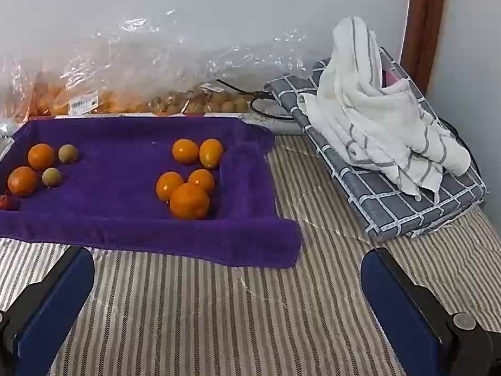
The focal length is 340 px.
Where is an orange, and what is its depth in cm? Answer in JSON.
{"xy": [189, 201], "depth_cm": 33.5}
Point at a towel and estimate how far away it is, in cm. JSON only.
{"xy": [379, 127], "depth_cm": 37.4}
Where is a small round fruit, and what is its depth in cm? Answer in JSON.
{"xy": [168, 181], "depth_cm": 36.8}
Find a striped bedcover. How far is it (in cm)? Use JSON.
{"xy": [192, 373], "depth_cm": 22.2}
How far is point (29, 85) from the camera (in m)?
0.506
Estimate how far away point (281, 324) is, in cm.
26.1
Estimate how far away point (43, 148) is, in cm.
41.4
